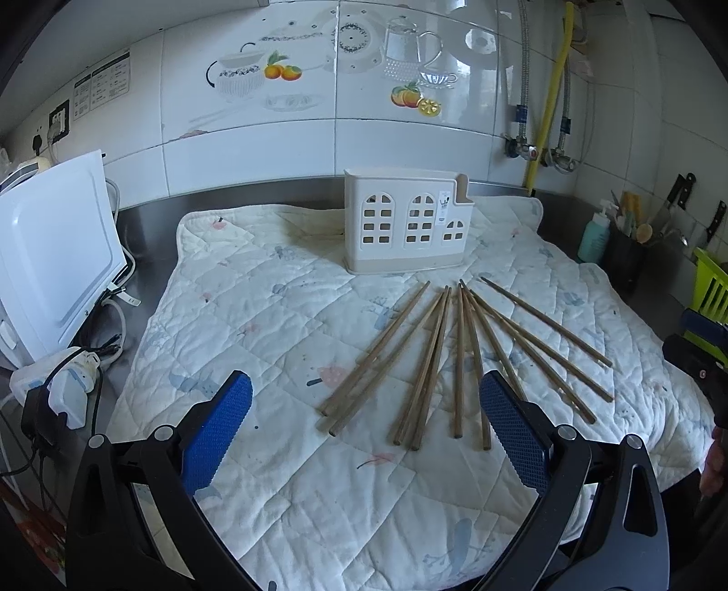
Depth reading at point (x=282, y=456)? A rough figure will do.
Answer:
Roughly 180 millimetres.
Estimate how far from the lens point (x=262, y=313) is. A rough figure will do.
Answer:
Roughly 319 millimetres.
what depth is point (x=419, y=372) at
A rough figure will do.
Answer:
Roughly 253 millimetres.
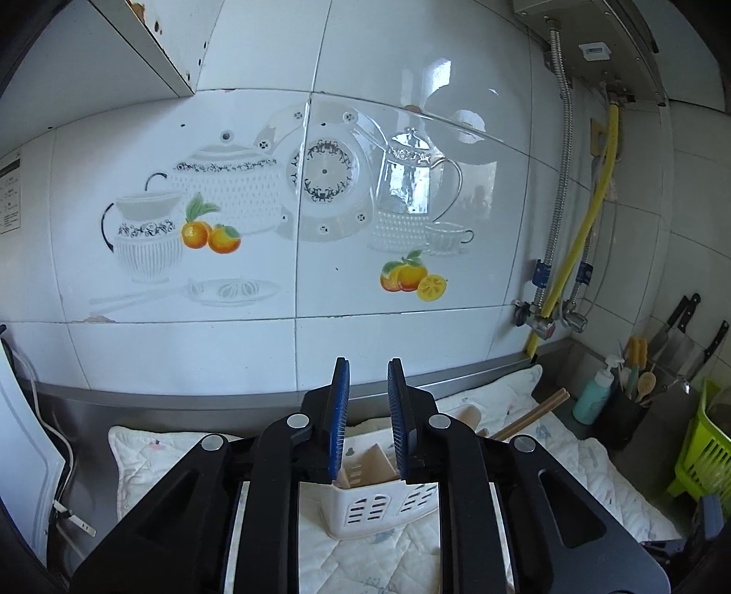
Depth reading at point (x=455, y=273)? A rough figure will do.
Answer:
Roughly 374 millimetres.
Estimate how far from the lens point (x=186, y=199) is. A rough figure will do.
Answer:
Roughly 226 millimetres.
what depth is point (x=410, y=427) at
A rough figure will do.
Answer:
Roughly 77 millimetres.
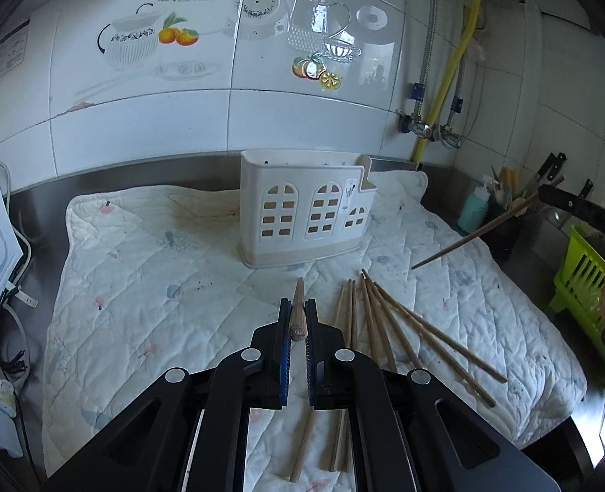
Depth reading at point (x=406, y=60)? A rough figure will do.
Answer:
Roughly 388 millimetres.
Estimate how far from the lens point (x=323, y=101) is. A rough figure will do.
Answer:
Roughly 394 millimetres.
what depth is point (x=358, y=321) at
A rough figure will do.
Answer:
Roughly 276 millimetres.
